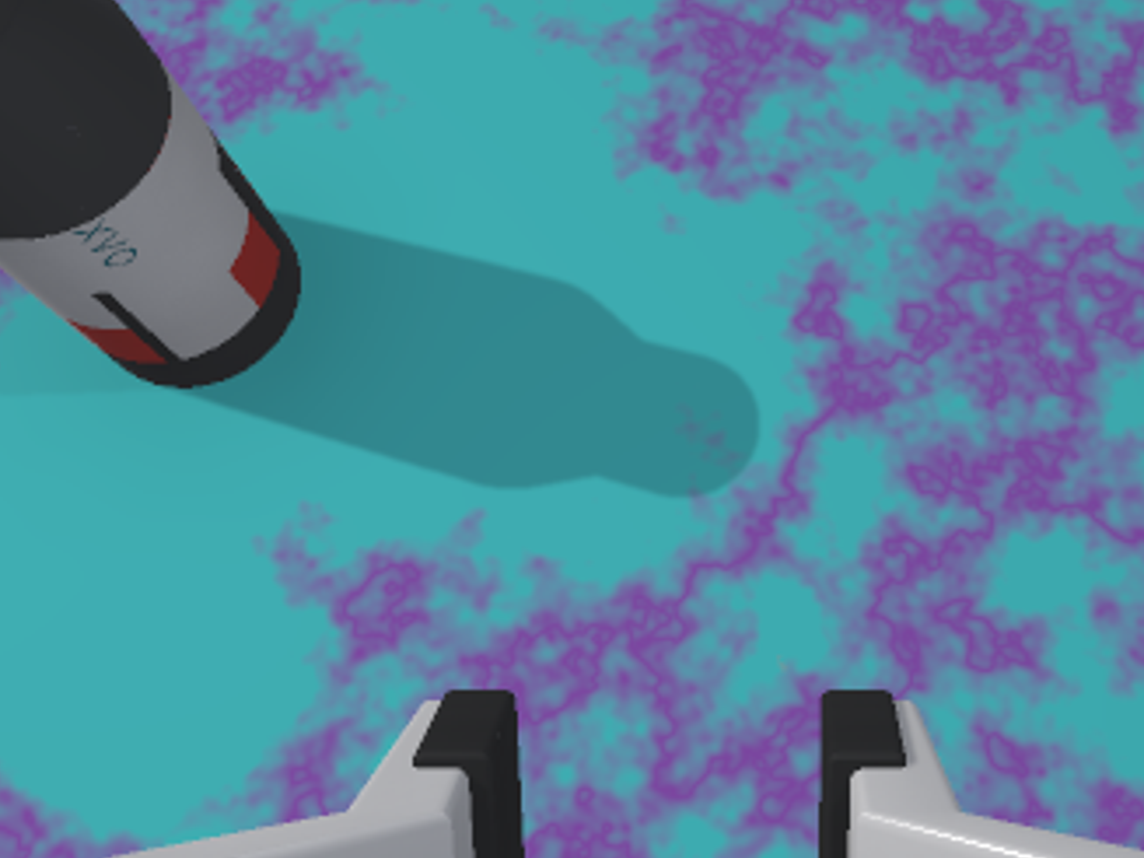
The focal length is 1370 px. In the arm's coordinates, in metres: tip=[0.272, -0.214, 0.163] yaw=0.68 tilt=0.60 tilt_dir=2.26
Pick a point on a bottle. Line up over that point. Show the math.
Bottle: at (57, 141)
Where the gripper would land if lowered straight down: (715, 841)
Error right in the picture ~ -0.104 m
Error up in the picture ~ 0.105 m
Picture right, in the arm's axes = (cos(yaw), sin(yaw)) = (cos(0.68), sin(0.68)) = (0.778, 0.629)
Picture up, in the arm's axes = (-sin(yaw), cos(yaw)) = (-0.629, 0.778)
Move = error right * picture right + error up * picture up = -0.104 * (0.778, 0.629) + 0.105 * (-0.629, 0.778) = (-0.147, 0.016) m
Target = tip + move = (0.272, -0.214) + (-0.147, 0.016) = (0.125, -0.198) m
Distance to move = sqrt((-0.147)**2 + 0.016**2) = 0.148 m
Lined up before the move (within 0.02 m)? 0.148 >= 0.02, so no
